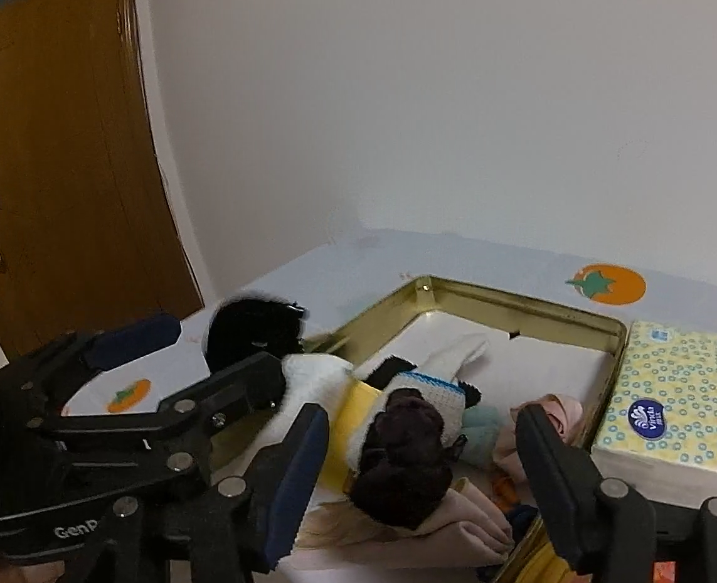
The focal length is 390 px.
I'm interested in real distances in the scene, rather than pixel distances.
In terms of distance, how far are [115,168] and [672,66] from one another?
182.9 centimetres

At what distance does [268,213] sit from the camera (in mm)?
865

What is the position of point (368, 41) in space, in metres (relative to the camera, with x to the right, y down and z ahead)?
(0.000, -0.362, 0.482)

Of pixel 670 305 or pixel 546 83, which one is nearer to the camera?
pixel 670 305

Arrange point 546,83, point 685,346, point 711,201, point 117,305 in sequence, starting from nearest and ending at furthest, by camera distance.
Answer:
point 685,346 < point 711,201 < point 546,83 < point 117,305

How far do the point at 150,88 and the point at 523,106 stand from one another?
1.442 metres

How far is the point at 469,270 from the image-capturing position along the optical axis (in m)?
0.434

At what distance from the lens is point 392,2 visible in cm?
42.4

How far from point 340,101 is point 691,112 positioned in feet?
1.612

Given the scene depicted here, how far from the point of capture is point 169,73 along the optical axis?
1018 millimetres

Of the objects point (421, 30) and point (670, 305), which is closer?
point (670, 305)

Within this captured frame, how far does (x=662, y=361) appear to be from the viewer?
0.645 feet

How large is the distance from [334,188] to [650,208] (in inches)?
19.63

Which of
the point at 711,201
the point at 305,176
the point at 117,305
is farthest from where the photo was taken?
the point at 117,305

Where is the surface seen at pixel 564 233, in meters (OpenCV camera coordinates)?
(0.241, -0.072, 0.414)

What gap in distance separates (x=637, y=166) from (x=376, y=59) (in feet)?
1.230

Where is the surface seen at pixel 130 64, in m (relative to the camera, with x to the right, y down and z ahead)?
(-1.014, -0.959, 1.242)

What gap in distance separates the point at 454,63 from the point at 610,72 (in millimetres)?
193

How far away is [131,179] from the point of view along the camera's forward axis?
4.809 ft

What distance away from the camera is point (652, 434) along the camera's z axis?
0.152 meters

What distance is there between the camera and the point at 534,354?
0.943 feet

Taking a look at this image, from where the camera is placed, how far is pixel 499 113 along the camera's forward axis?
1.339 feet

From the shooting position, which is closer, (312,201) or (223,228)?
(312,201)
